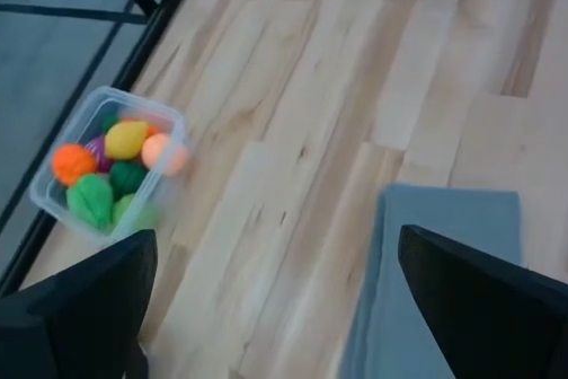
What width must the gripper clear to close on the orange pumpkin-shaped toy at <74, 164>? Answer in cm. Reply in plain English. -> The true width of the orange pumpkin-shaped toy at <74, 164> is 4.8 cm.
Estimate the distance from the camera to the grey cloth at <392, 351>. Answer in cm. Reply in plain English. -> From where the picture was taken, the grey cloth at <392, 351> is about 29.3 cm away.
